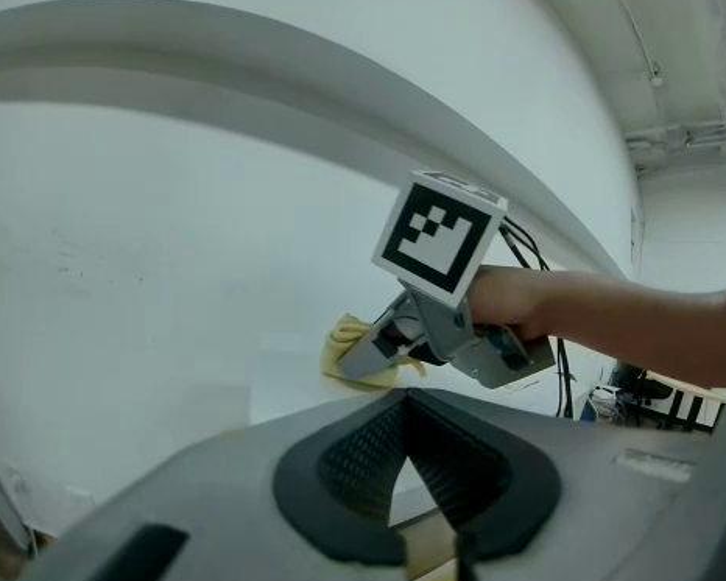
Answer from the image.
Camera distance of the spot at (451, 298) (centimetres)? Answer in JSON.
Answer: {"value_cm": 12.5}
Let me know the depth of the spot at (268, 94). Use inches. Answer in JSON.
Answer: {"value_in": 16.1}
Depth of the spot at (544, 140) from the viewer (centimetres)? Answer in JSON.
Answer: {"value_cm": 57.2}
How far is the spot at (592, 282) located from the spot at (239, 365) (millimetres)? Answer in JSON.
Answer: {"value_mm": 559}
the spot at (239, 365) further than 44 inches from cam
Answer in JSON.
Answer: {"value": false}
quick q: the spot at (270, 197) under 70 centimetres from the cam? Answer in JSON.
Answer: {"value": true}
